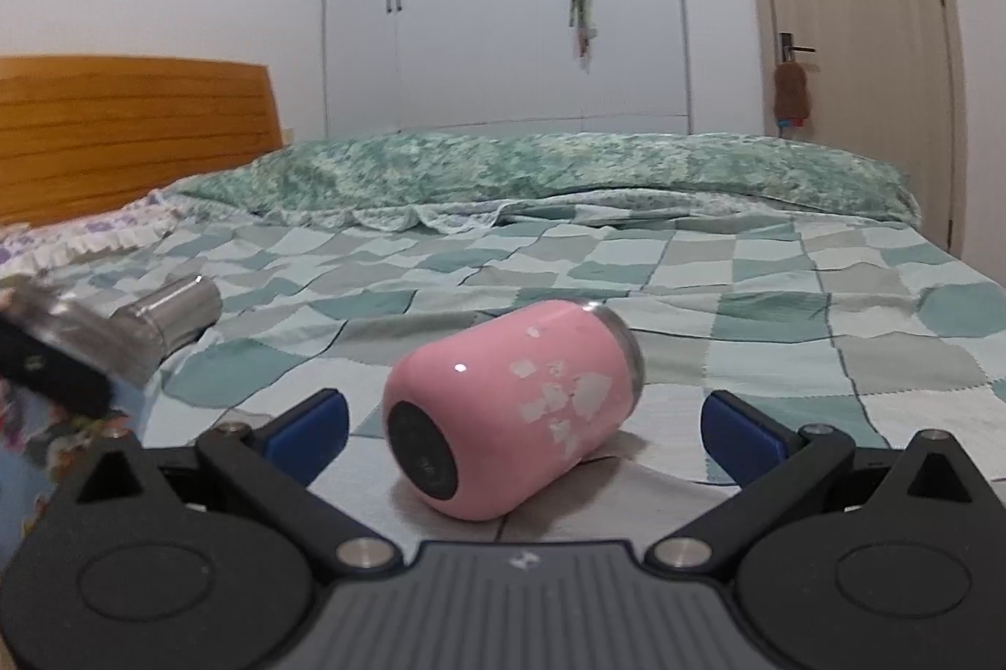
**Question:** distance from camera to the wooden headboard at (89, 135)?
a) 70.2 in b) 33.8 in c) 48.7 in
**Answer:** c) 48.7 in

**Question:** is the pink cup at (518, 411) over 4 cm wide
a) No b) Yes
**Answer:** b) Yes

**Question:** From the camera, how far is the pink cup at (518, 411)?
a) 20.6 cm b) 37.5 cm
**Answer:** a) 20.6 cm

